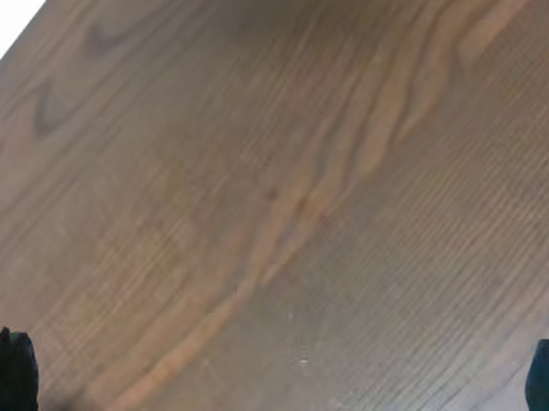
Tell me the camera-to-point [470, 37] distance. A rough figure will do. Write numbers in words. thirty-five centimetres
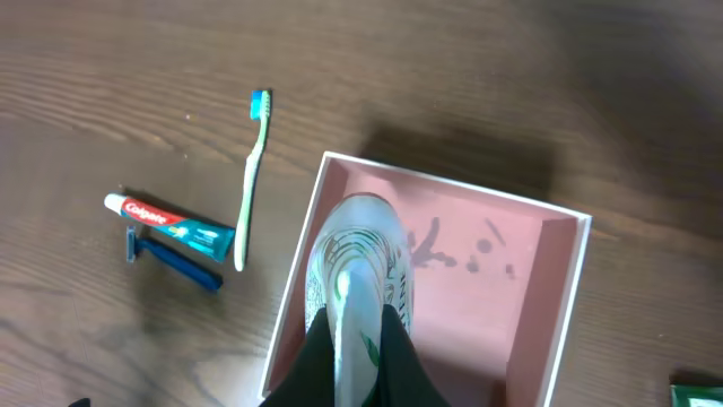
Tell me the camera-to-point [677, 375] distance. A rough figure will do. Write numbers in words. thirty centimetres
